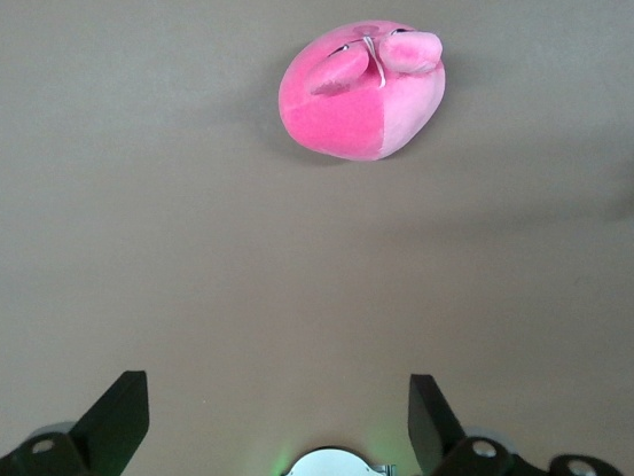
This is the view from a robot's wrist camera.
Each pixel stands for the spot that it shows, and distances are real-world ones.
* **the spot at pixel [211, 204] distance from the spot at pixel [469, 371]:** 45.5cm
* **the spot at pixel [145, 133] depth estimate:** 59.8cm
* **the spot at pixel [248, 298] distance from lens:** 65.6cm
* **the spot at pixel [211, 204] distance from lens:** 62.1cm
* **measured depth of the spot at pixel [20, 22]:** 56.7cm
